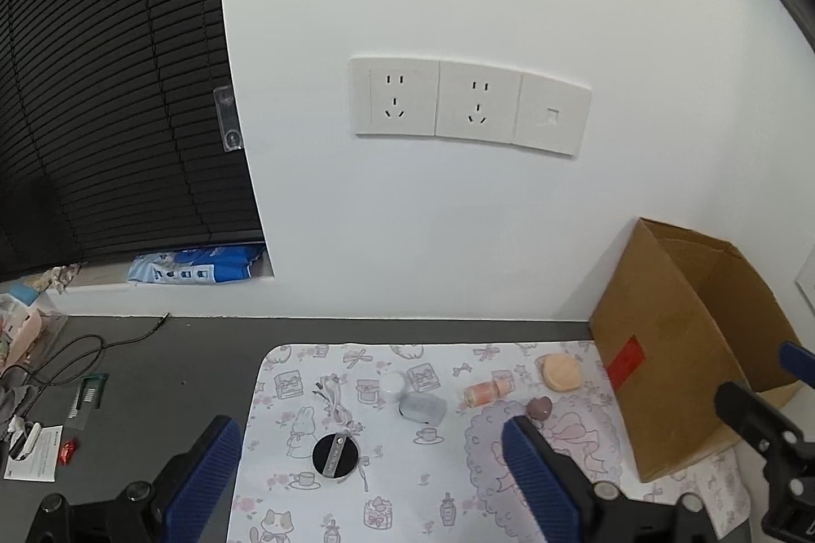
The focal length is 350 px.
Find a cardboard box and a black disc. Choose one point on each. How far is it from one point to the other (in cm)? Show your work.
Cardboard box: at (666, 293), depth: about 30.6 cm
Black disc: at (346, 448), depth: about 38.4 cm
Gap in the image plane: about 42.7 cm
Depth gap = 38.4 - 30.6 = 7.8 cm
Total distance = sqrt(gap in the image plane^2 + depth gap^2) = sqrt(42.7^2 + 7.8^2) = 43.4 cm
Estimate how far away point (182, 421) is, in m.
0.415
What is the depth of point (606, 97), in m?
0.253
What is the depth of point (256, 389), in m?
0.452
